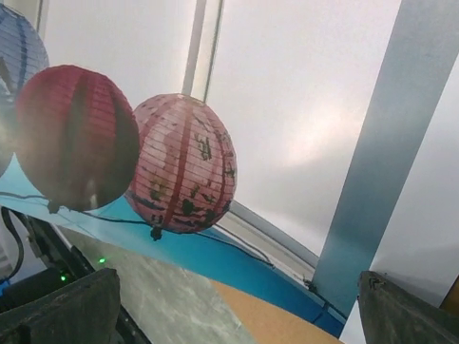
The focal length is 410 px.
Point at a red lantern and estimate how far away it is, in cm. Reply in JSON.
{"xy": [180, 194], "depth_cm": 17.6}
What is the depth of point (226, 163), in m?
0.175
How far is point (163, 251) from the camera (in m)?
0.184
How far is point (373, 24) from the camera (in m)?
0.116
